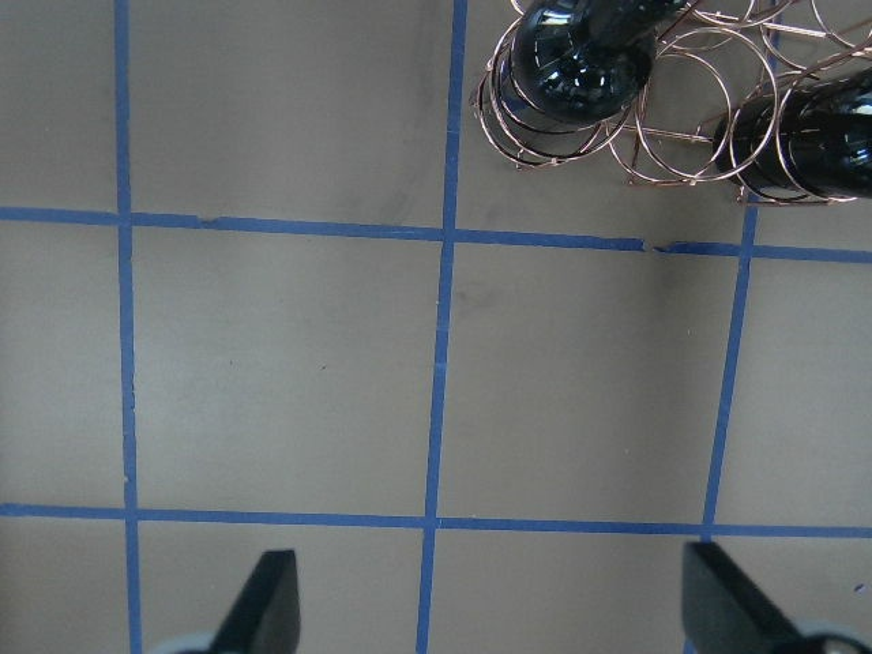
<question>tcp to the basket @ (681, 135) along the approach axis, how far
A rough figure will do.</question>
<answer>About 33 cm.</answer>
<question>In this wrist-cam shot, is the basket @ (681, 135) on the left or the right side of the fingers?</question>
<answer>Right.</answer>
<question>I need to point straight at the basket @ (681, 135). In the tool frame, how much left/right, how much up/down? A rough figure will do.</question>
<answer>Right by 17 cm / up by 17 cm.</answer>
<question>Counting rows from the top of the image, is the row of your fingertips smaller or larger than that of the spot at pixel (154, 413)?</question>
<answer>Larger.</answer>
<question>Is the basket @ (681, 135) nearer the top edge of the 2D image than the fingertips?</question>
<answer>Yes.</answer>
